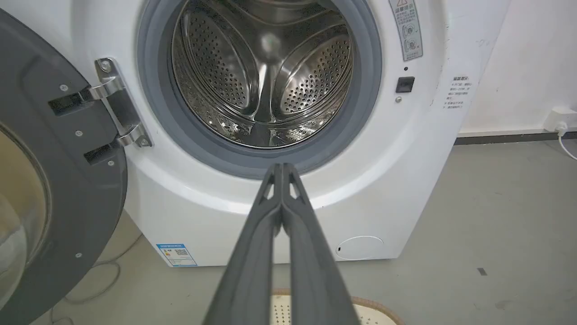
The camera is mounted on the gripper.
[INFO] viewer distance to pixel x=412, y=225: 0.473 meters
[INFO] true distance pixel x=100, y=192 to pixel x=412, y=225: 0.572 meters
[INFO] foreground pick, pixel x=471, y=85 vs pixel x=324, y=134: pixel x=471, y=85
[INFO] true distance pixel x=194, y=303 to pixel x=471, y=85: 0.706 meters
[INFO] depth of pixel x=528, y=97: 0.828 meters
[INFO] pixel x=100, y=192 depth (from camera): 0.312 meters
